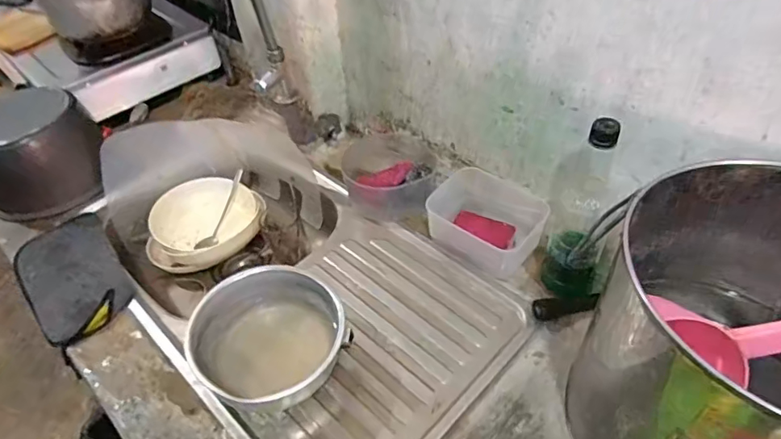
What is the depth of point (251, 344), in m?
0.62
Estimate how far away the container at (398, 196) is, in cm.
86.5
